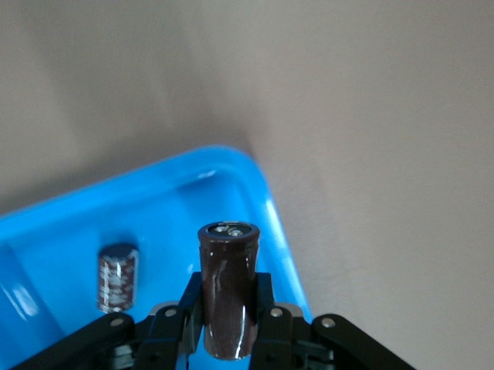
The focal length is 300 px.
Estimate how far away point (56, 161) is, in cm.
22.2
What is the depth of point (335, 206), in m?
0.240
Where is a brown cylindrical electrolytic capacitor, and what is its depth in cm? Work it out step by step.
Location: (228, 248)
Edges: (203, 290), (255, 290)
Size in the image = 255 - 203 = 52 px
Actual size ≈ 2.4 cm
Distance from the camera = focal length * actual size / size in the image = 300 * 2.4 / 52 = 13.8 cm
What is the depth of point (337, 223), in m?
0.243
